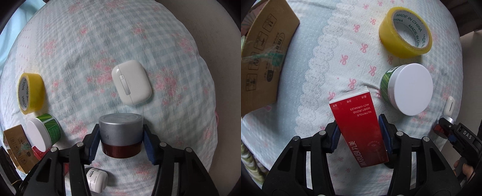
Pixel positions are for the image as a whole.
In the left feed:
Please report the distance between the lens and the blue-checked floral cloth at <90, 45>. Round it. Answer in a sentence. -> The blue-checked floral cloth at <90, 45> is at a depth of 5 inches.
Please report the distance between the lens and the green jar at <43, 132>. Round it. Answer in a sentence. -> The green jar at <43, 132> is at a depth of 4 inches.
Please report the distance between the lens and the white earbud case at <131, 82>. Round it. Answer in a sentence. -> The white earbud case at <131, 82> is at a depth of 4 inches.
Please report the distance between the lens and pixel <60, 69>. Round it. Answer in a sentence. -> Pixel <60, 69> is at a depth of 5 inches.
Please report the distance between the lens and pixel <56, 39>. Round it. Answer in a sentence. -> Pixel <56, 39> is at a depth of 5 inches.
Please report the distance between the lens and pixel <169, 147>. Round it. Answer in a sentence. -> Pixel <169, 147> is at a depth of 3 inches.
